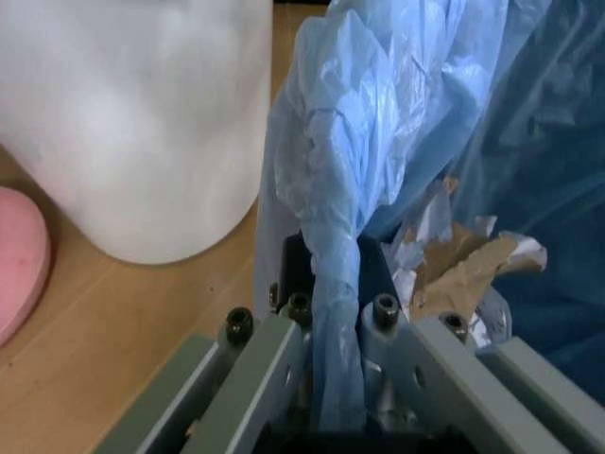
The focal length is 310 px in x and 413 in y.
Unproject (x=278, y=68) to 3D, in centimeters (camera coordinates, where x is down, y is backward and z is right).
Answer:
(-25.3, -65.0, -4.7)

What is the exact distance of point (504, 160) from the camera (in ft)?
0.62

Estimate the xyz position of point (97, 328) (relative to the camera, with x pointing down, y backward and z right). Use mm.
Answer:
(105, -422, -281)

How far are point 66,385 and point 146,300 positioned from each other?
0.12 meters

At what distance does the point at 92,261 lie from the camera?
0.46 m

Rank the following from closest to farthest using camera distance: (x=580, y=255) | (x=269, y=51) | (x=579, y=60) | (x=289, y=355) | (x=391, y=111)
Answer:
(x=289, y=355) → (x=391, y=111) → (x=579, y=60) → (x=580, y=255) → (x=269, y=51)

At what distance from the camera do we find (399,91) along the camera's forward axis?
0.12 m

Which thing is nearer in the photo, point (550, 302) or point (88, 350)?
point (550, 302)

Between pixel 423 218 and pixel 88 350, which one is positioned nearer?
pixel 423 218

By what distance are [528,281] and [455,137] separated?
0.11 metres

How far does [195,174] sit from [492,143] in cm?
29.7

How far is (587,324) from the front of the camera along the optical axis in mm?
189

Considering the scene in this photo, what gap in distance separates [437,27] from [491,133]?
0.09 m

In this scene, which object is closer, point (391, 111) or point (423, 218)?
point (391, 111)

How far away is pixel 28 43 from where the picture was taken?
0.22 meters

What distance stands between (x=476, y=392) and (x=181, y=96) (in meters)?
0.29

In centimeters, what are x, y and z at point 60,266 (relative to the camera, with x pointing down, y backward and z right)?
(4.3, -45.1, -35.6)

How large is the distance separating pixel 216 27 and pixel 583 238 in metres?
0.29

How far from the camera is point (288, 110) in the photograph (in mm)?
117

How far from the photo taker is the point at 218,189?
0.40 m

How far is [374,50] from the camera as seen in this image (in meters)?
0.10

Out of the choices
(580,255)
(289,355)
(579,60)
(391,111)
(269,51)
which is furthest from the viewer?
(269,51)

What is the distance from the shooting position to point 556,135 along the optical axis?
0.17 m
